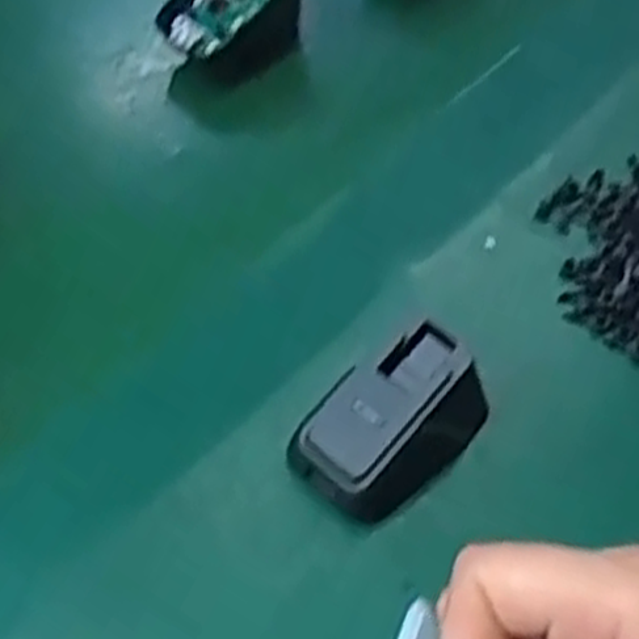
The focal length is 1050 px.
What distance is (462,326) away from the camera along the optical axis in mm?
403

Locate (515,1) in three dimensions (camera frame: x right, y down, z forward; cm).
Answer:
(10.7, -17.4, 56.9)

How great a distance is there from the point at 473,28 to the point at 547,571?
36.9cm

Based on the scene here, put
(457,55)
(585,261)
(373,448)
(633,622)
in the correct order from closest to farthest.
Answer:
(633,622) → (373,448) → (585,261) → (457,55)

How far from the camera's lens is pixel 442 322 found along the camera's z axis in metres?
0.405

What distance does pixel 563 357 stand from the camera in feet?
1.311

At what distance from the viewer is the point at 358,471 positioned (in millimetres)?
341

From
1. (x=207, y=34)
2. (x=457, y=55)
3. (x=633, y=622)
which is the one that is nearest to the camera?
(x=633, y=622)

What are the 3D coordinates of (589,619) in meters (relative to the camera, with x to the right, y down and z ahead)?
(0.060, 0.066, 0.229)

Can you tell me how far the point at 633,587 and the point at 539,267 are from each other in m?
0.207

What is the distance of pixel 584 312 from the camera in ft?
1.321

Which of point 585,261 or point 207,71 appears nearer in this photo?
point 585,261

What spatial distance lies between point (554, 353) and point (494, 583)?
0.175 m

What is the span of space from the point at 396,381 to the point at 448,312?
6.1cm

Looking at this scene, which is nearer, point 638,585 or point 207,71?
point 638,585

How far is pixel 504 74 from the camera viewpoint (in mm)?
554

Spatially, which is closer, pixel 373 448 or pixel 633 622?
pixel 633 622

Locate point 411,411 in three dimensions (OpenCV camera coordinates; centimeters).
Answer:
(3.0, 3.0, 34.5)

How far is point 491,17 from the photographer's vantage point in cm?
55.1

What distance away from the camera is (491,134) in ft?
1.717

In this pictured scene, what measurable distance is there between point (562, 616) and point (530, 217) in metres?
0.230

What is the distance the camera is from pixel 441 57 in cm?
52.6
